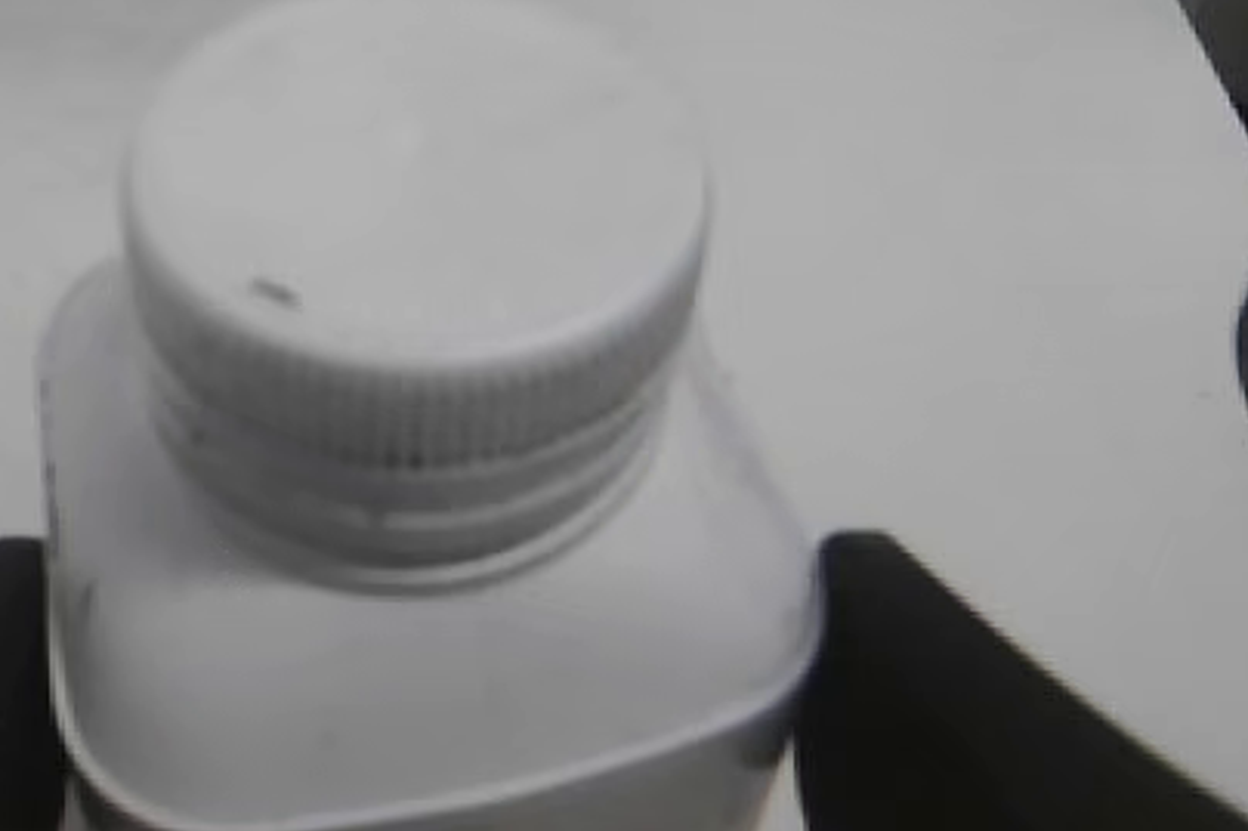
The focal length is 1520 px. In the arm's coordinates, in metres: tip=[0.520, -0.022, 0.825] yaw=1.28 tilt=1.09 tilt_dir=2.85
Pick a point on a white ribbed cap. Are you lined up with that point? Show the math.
White ribbed cap: at (415, 261)
Going straight down, the gripper lands at: (436, 654)
Offset right in the picture: about -0.003 m
Offset up in the picture: about 0.006 m
Picture right, in the arm's axes = (cos(yaw), sin(yaw)) = (cos(1.28), sin(1.28)) = (0.287, 0.958)
Picture up, in the arm's axes = (-sin(yaw), cos(yaw)) = (-0.958, 0.287)
Move = offset right * picture right + offset up * picture up = -0.003 * (0.287, 0.958) + 0.006 * (-0.958, 0.287) = (-0.007, -0.001) m
New position = tip + move = (0.520, -0.022) + (-0.007, -0.001) = (0.513, -0.023) m
Distance to move = sqrt((-0.007)^2 + (-0.001)^2) = 0.007 m
Lined up (within 0.02 m)? 0.007 < 0.02, so yes
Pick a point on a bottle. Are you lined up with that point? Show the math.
Bottle: at (421, 749)
Going straight down, the gripper lands at: (436, 654)
Offset right in the picture: about -0.002 m
Offset up in the picture: about -0.014 m
Picture right, in the arm's axes = (cos(yaw), sin(yaw)) = (cos(1.28), sin(1.28)) = (0.287, 0.958)
Picture up, in the arm's axes = (-sin(yaw), cos(yaw)) = (-0.958, 0.287)
Move = offset right * picture right + offset up * picture up = -0.002 * (0.287, 0.958) + (-0.014) * (-0.958, 0.287) = (0.013, -0.006) m
New position = tip + move = (0.520, -0.022) + (0.013, -0.006) = (0.533, -0.028) m
Distance to move = sqrt(0.013^2 + (-0.006)^2) = 0.014 m
Lined up (within 0.02 m)? 0.014 < 0.02, so yes
